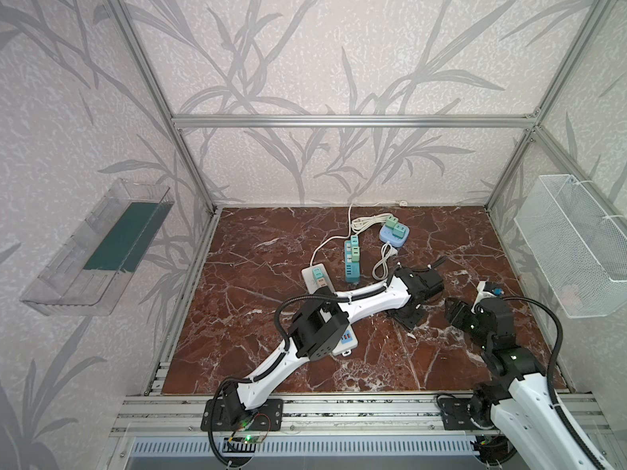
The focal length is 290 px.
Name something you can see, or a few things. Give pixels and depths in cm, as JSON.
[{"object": "teal green usb adapter", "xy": [398, 230], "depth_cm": 107.5}, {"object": "white bundled strip cable", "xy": [358, 223], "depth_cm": 115.4}]
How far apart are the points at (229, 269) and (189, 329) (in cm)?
23.5
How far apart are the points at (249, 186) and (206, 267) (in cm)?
37.1
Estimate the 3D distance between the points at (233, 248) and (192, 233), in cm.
19.4
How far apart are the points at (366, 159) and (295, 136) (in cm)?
28.1
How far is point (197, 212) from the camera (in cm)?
120.3
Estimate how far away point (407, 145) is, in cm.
107.7
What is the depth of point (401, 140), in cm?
106.0
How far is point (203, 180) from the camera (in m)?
1.165
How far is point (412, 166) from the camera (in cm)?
114.7
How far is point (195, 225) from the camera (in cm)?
118.9
